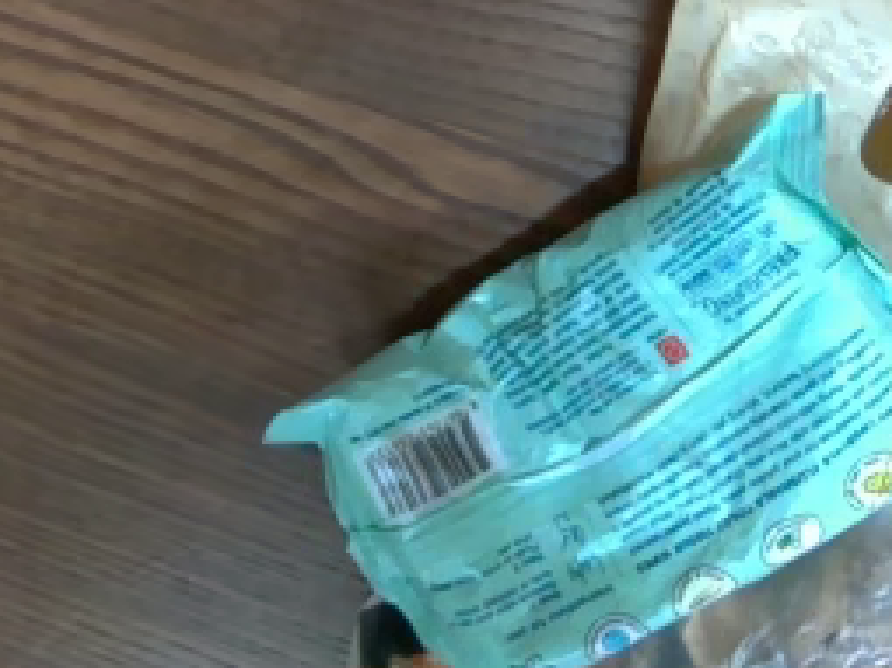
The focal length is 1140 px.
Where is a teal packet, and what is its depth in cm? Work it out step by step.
Location: (687, 389)
Edge pixels: (376, 584), (882, 272)
Apparent size = sqrt((882 - 376)**2 + (584 - 272)**2) = 594 px
Physical size ~ 11.5 cm
Depth = focal length * physical size / apparent size = 1140 * 11.5 / 594 = 22.1 cm
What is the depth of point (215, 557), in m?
0.278
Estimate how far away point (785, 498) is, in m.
0.209
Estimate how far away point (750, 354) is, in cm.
20.9
